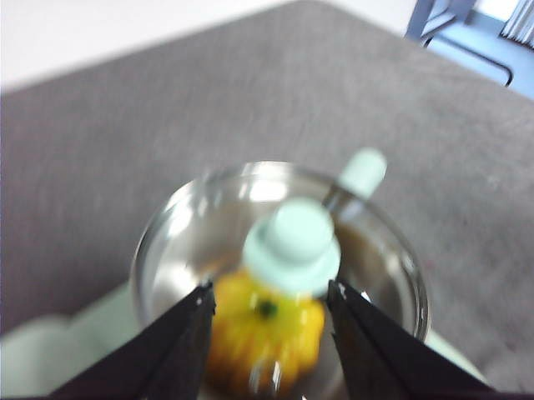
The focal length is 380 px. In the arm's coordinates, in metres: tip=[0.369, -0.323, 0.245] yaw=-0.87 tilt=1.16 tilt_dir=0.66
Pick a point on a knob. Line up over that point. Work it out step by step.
Knob: pixel (292, 245)
Going straight down, the gripper lands at: (257, 396)
Error right in the picture ≈ 0.011 m
Error up in the picture ≈ 0.041 m
Picture right, in the arm's axes = (cos(yaw), sin(yaw)) = (cos(-0.87), sin(-0.87)) = (0.645, -0.764)
Picture up, in the arm's axes = (-sin(yaw), cos(yaw)) = (0.764, 0.645)
Move = error right * picture right + error up * picture up = 0.011 * (0.645, -0.764) + 0.041 * (0.764, 0.645) = (0.038, 0.018) m
Target = tip + move = (0.369, -0.323) + (0.038, 0.018) = (0.407, -0.305) m
Distance to move = sqrt(0.038^2 + 0.018^2) = 0.042 m
Lined up to begin with (within 0.02 m)? 0.042 >= 0.02, so no
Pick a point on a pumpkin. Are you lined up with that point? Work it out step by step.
Pumpkin: pixel (251, 334)
Going straight down, the gripper lands at: (257, 396)
Error right in the picture ≈ -0.004 m
Error up in the picture ≈ 0.028 m
Picture right, in the arm's axes = (cos(yaw), sin(yaw)) = (cos(-0.87), sin(-0.87)) = (0.645, -0.764)
Picture up, in the arm's axes = (-sin(yaw), cos(yaw)) = (0.764, 0.645)
Move = error right * picture right + error up * picture up = -0.004 * (0.645, -0.764) + 0.028 * (0.764, 0.645) = (0.019, 0.021) m
Target = tip + move = (0.369, -0.323) + (0.019, 0.021) = (0.388, -0.302) m
Distance to move = sqrt(0.019^2 + 0.021^2) = 0.028 m
Lined up (within 0.02 m)? 0.028 >= 0.02, so no
